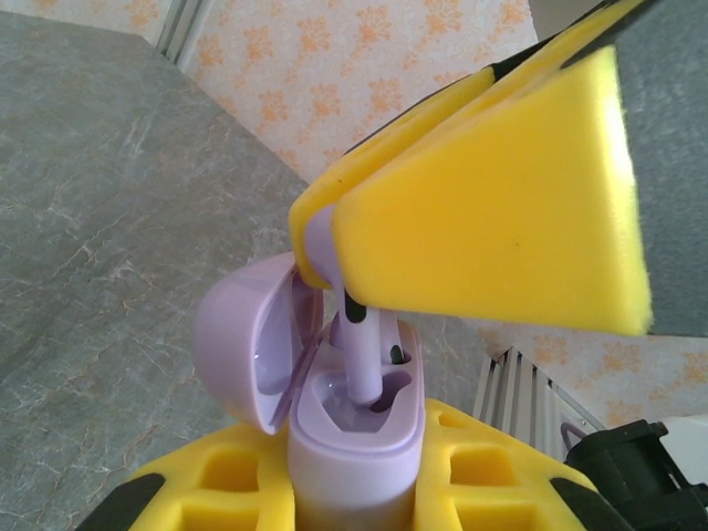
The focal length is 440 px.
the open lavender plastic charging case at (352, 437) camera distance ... 5.9 centimetres
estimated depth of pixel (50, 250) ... 31.3 centimetres
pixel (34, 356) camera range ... 25.7 centimetres
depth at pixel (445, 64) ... 57.8 centimetres
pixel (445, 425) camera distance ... 7.9 centimetres
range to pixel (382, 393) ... 7.3 centimetres
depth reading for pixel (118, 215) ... 37.7 centimetres
